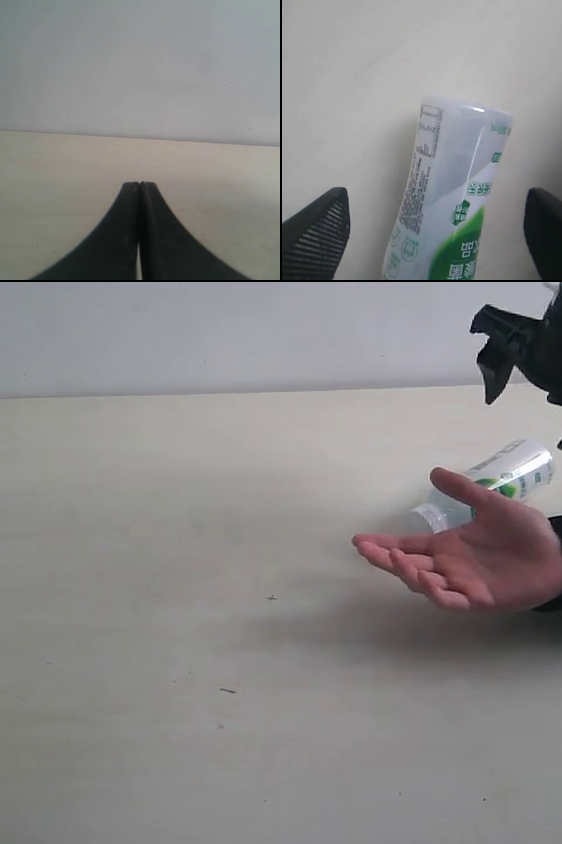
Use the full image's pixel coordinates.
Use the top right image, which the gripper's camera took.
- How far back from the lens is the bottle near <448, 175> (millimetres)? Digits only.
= 172
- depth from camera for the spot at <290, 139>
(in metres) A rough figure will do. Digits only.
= 0.27
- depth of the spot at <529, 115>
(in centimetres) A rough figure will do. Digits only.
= 22
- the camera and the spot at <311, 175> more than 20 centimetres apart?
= yes
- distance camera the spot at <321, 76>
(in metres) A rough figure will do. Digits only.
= 0.26
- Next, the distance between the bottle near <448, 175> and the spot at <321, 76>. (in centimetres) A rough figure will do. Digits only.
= 16
